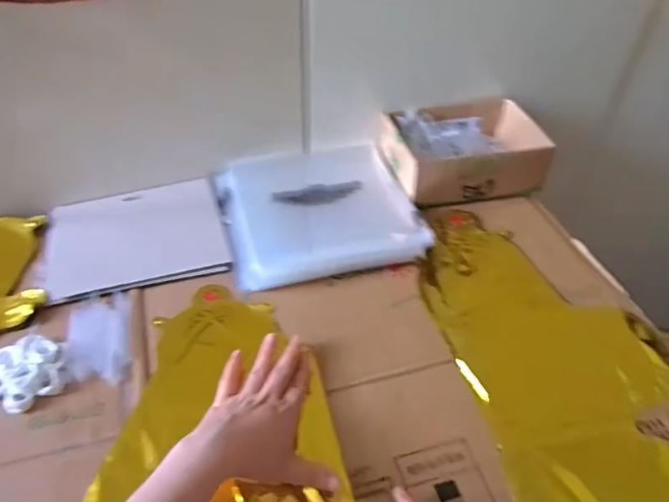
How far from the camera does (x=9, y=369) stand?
0.512 meters

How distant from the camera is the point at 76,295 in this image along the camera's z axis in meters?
0.596

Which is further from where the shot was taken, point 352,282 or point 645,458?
point 352,282

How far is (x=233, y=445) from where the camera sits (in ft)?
1.376

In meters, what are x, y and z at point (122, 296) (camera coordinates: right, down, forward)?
(-0.229, 0.049, 0.594)

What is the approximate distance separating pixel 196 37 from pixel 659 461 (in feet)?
2.273

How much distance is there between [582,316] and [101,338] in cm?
48.8

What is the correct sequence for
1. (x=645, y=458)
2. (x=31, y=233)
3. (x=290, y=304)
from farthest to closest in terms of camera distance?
(x=31, y=233) → (x=290, y=304) → (x=645, y=458)

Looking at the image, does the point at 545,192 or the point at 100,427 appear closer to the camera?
the point at 100,427

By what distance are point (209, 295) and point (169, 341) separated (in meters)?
0.069

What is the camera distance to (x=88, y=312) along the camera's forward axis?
22.57 inches

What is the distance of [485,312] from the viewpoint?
22.91 inches

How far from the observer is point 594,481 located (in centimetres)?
47.5

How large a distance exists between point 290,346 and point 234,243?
0.168m

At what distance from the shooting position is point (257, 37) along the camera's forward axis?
74.4cm

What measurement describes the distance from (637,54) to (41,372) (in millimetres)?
844

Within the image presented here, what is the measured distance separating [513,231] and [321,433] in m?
0.342

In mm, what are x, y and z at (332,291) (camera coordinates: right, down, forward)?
(-3, 44, 611)

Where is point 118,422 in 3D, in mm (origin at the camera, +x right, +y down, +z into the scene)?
(-196, 155, 497)

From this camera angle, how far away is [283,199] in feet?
2.337

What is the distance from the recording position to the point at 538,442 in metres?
0.494

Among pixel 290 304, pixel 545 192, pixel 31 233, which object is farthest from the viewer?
pixel 545 192

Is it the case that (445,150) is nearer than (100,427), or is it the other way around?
(100,427)
